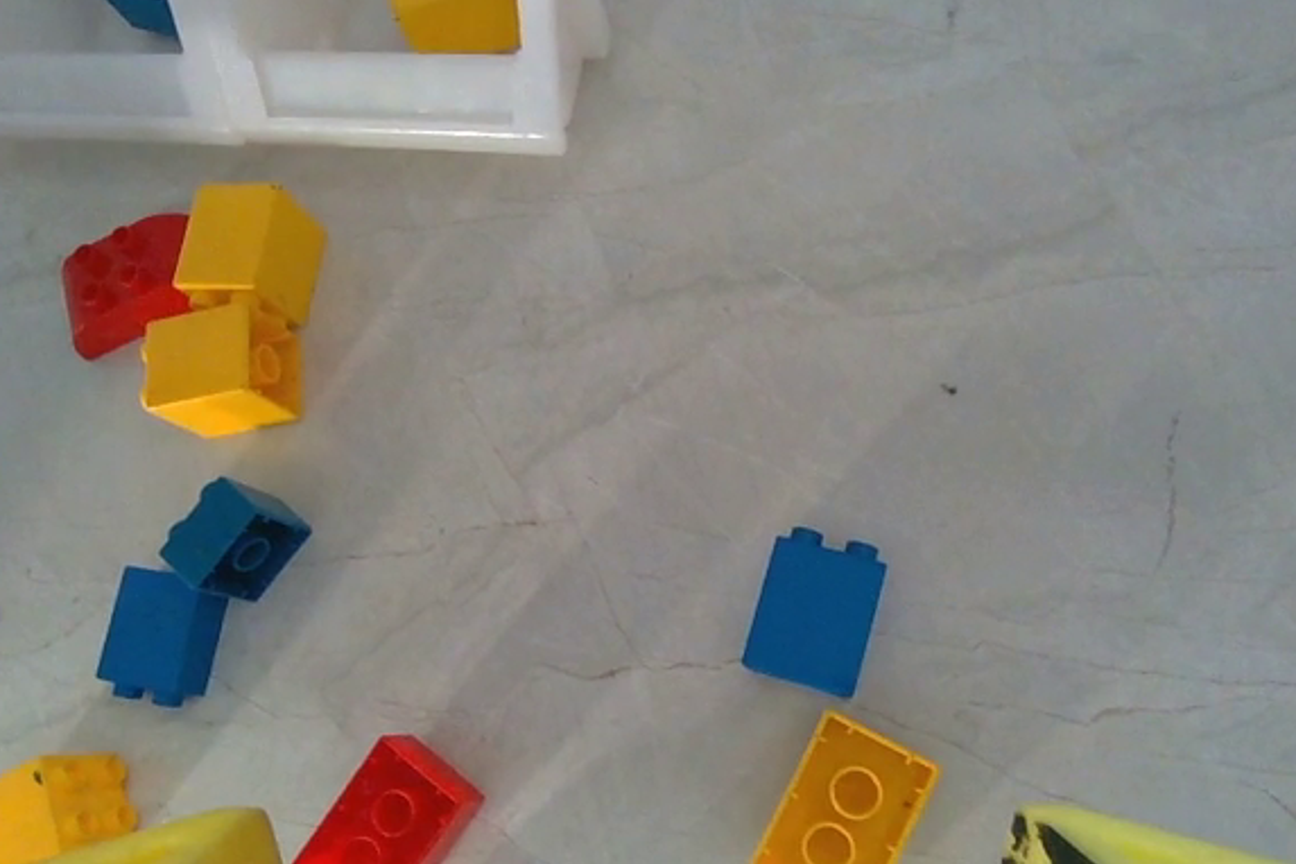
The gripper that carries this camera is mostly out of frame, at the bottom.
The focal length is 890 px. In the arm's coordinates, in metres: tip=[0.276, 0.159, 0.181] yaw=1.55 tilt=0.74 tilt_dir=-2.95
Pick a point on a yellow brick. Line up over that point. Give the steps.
Yellow brick: at (220, 367)
Going straight down, the gripper lands at: (749, 794)
Gap right in the image ≈ -0.163 m
Gap up in the image ≈ 0.133 m
Image right, in the arm's axes = (cos(yaw), sin(yaw)) = (cos(1.55), sin(1.55)) = (0.021, 1.000)
Image up, in the arm's axes = (-sin(yaw), cos(yaw)) = (-1.000, 0.021)
Move = gap right × image right + gap up × image up = -0.163 × (0.021, 1.000) + 0.133 × (-1.000, 0.021) = (-0.136, -0.160) m
New position = tip + move = (0.276, 0.159) + (-0.136, -0.160) = (0.140, -0.001) m
Distance to move = √((-0.136)² + (-0.160)²) = 0.210 m
Lined up already (within 0.02 m)? 0.210 ≥ 0.02, so no
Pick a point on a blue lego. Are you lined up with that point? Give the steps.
Blue lego: at (813, 618)
Going straight down, the gripper lands at: (749, 794)
Gap right in the image ≈ 0.021 m
Gap up in the image ≈ 0.047 m
Image right, in the arm's axes = (cos(yaw), sin(yaw)) = (cos(1.55), sin(1.55)) = (0.021, 1.000)
Image up, in the arm's axes = (-sin(yaw), cos(yaw)) = (-1.000, 0.021)
Move = gap right × image right + gap up × image up = 0.021 × (0.021, 1.000) + 0.047 × (-1.000, 0.021) = (-0.047, 0.022) m
New position = tip + move = (0.276, 0.159) + (-0.047, 0.022) = (0.229, 0.181) m
Distance to move = √((-0.047)² + 0.022²) = 0.052 m
Lined up (within 0.02 m)? 0.052 ≥ 0.02, so no
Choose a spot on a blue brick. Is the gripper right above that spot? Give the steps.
Blue brick: at (166, 627)
Going straight down, the gripper lands at: (749, 794)
Gap right in the image ≈ -0.185 m
Gap up in the image ≈ 0.052 m
Image right, in the arm's axes = (cos(yaw), sin(yaw)) = (cos(1.55), sin(1.55)) = (0.021, 1.000)
Image up, in the arm's axes = (-sin(yaw), cos(yaw)) = (-1.000, 0.021)
Move = gap right × image right + gap up × image up = -0.185 × (0.021, 1.000) + 0.052 × (-1.000, 0.021) = (-0.056, -0.184) m
New position = tip + move = (0.276, 0.159) + (-0.056, -0.184) = (0.220, -0.025) m
Distance to move = √((-0.056)² + (-0.184)²) = 0.192 m
Lined up (within 0.02 m)? 0.192 ≥ 0.02, so no
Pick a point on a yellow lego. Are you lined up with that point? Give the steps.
Yellow lego: at (828, 853)
Going straight down, the gripper lands at: (749, 794)
Gap right in the image ≈ 0.021 m
Gap up in the image ≈ -0.015 m
Image right, in the arm's axes = (cos(yaw), sin(yaw)) = (cos(1.55), sin(1.55)) = (0.021, 1.000)
Image up, in the arm's axes = (-sin(yaw), cos(yaw)) = (-1.000, 0.021)
Move = gap right × image right + gap up × image up = 0.021 × (0.021, 1.000) + (-0.015) × (-1.000, 0.021) = (0.015, 0.021) m
New position = tip + move = (0.276, 0.159) + (0.015, 0.021) = (0.291, 0.180) m
Distance to move = √(0.015² + 0.021²) = 0.026 m
Lined up (within 0.02 m)? 0.026 ≥ 0.02, so no
